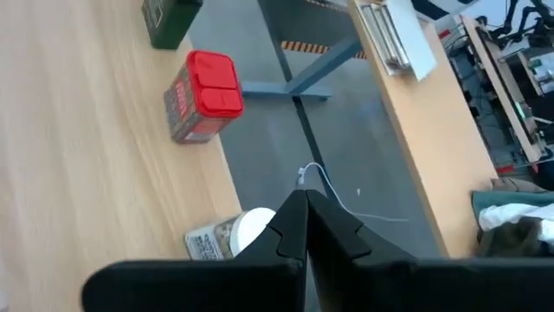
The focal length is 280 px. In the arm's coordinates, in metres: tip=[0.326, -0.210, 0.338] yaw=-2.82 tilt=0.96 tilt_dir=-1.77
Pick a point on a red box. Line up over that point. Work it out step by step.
Red box: pixel (202, 98)
Spot straight below the gripper: (160, 248)
Gap right in the image ≈ -0.004 m
Gap up in the image ≈ 0.120 m
Image right, in the arm's axes = (cos(yaw), sin(yaw)) = (cos(-2.82), sin(-2.82)) = (-0.949, -0.316)
Image up, in the arm's axes = (-sin(yaw), cos(yaw)) = (0.316, -0.949)
Move = gap right × image right + gap up × image up = -0.004 × (-0.949, -0.316) + 0.120 × (0.316, -0.949) = (0.042, -0.113) m
Target = tip + move = (0.326, -0.210) + (0.042, -0.113) = (0.368, -0.323) m
Length of the move = √(0.042² + (-0.113)²) = 0.121 m
Lined up already (within 0.02 m)? 0.121 ≥ 0.02, so no
